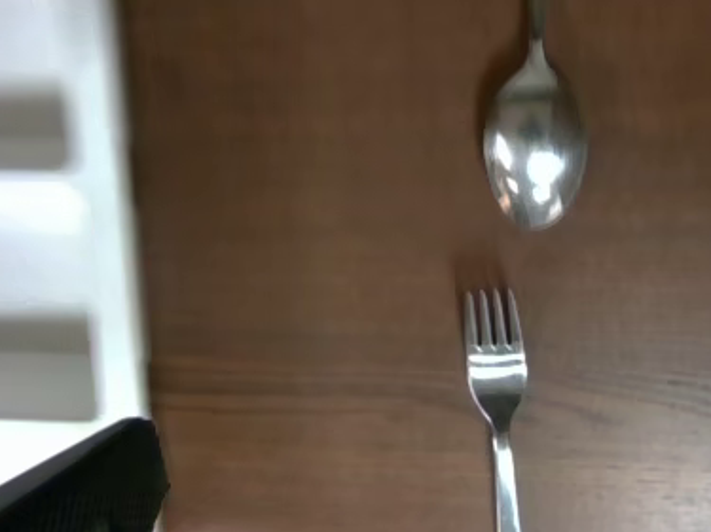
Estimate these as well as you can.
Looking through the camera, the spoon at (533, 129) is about 25.8 centimeters away.
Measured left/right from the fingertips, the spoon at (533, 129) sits 3.4 centimeters to the right.
